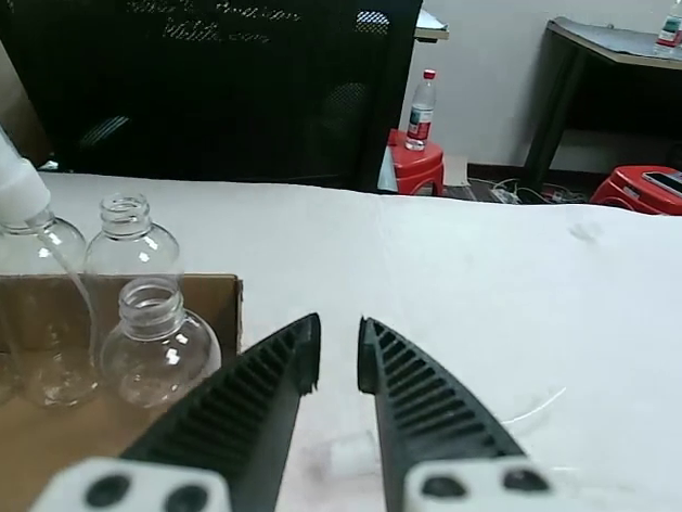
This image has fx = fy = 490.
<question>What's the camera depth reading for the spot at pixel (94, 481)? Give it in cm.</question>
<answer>7.2</answer>
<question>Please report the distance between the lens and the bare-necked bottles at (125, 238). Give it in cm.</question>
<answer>20.1</answer>
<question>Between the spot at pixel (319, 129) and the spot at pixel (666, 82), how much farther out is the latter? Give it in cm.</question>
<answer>138.7</answer>
